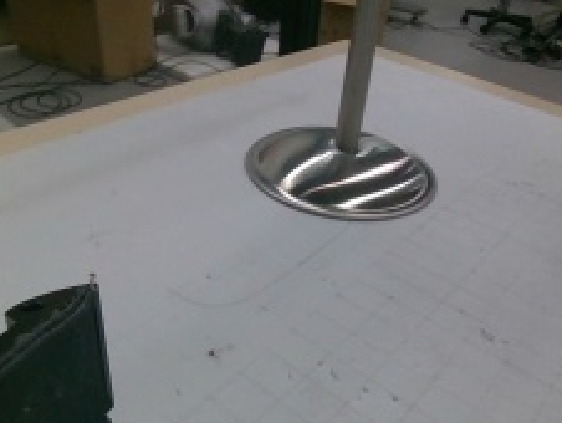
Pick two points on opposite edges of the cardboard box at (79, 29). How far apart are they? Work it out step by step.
Physical span ≈ 59.2 cm
Endpoints: (13, 29), (152, 29)
Span in the image = 152 − 13 = 139 px
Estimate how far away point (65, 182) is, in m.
0.369
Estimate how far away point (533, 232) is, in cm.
38.9
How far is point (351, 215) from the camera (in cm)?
37.1
